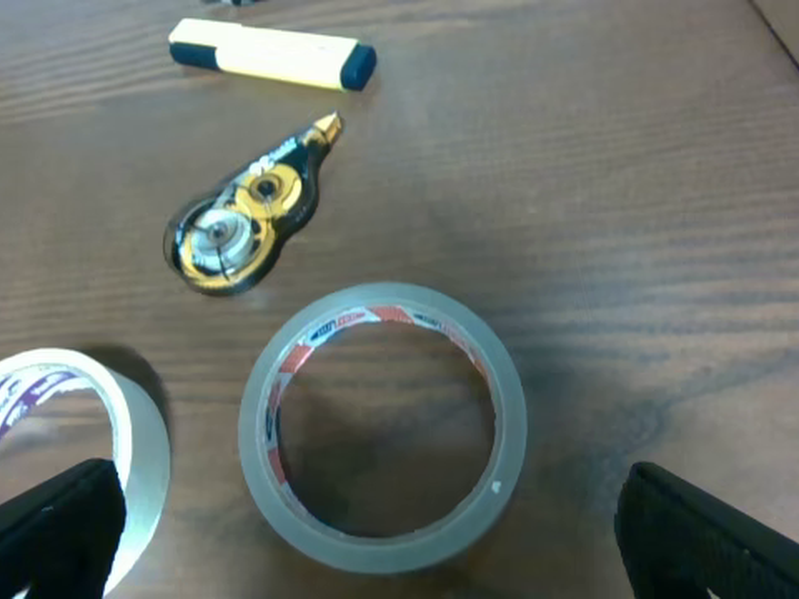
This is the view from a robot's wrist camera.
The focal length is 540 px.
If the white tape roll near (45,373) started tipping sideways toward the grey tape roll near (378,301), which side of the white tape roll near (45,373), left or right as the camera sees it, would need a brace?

Right.

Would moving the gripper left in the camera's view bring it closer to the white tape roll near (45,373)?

Yes.

